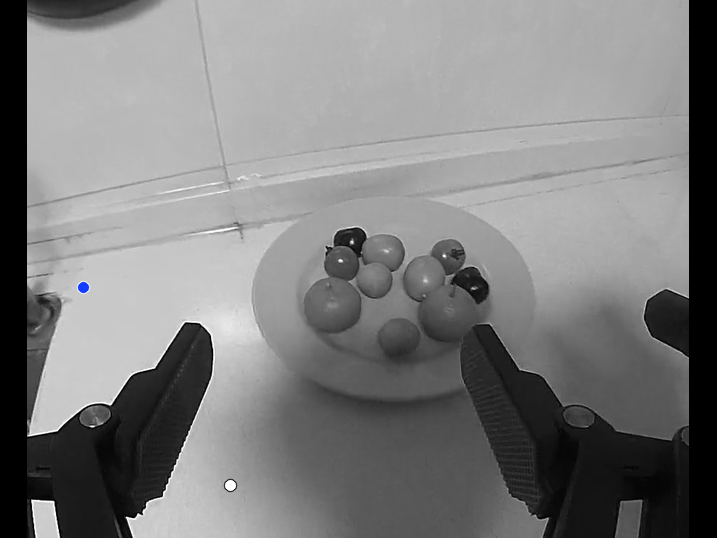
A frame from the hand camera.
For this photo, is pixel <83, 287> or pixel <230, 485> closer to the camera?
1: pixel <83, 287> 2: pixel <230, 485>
2
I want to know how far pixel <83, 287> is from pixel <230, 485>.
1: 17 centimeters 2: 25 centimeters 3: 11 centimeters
2
